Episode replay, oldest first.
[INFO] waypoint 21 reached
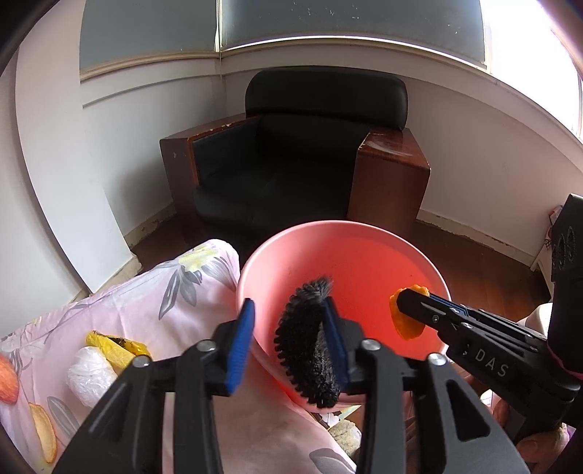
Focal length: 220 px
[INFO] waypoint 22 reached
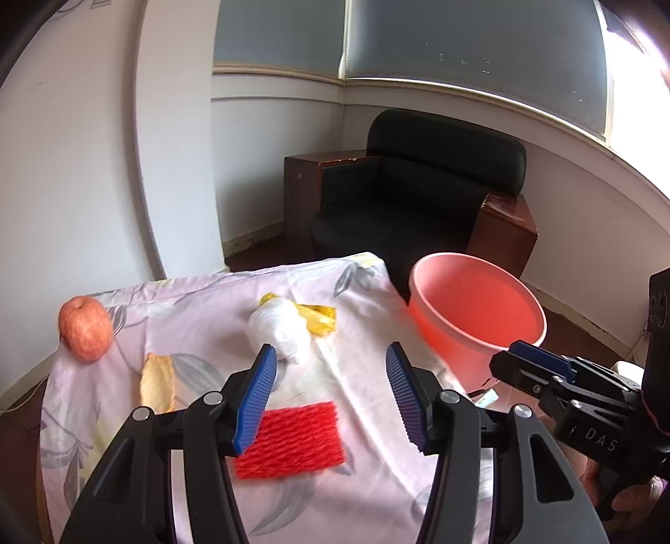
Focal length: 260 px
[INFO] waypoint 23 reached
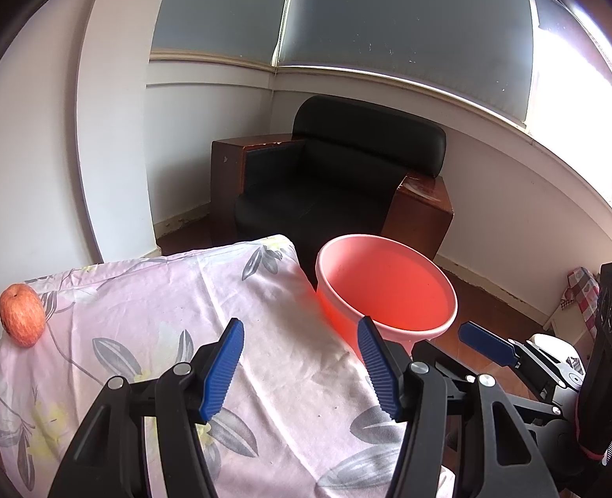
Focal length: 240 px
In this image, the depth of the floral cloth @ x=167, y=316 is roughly 9.9 inches.
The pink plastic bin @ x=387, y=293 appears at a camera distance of 17.6 inches.
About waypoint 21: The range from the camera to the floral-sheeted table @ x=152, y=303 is 8.9 inches.
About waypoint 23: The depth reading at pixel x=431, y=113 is 39.1 inches.
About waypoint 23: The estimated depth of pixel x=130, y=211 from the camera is 30.2 inches.
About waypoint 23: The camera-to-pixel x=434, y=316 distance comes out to 13.1 inches.
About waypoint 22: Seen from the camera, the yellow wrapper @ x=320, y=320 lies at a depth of 11.2 inches.
